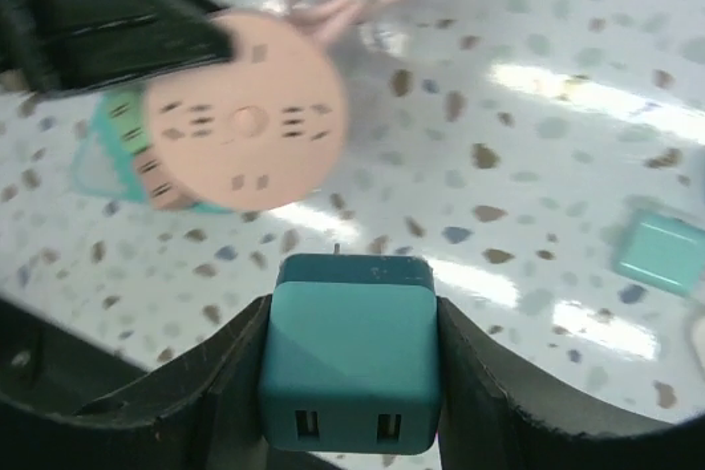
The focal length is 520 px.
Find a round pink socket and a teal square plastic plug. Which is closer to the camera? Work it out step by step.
Round pink socket: at (248, 132), depth ≈ 26.1 cm
Teal square plastic plug: at (349, 381), depth ≈ 11.1 cm
Depths: 11.1 < 26.1
Answer: teal square plastic plug
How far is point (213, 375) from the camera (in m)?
0.09
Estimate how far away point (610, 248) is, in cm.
34.1
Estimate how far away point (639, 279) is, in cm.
31.5
